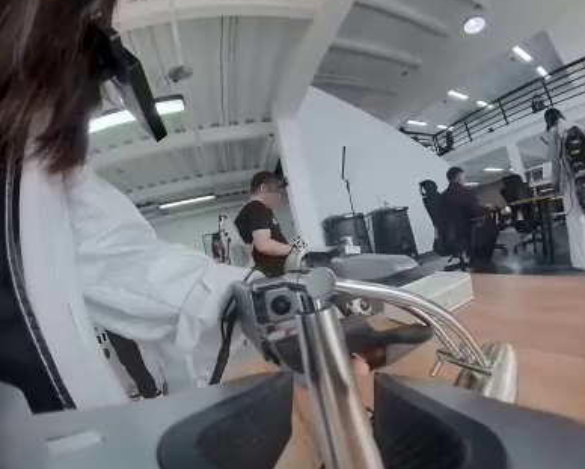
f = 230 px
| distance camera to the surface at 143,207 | 16 ft |
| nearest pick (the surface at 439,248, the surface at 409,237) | The surface at 439,248 |
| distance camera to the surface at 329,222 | 10 ft |
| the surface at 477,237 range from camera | 6 ft |
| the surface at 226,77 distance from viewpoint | 7 ft |
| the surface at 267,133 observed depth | 11 ft |
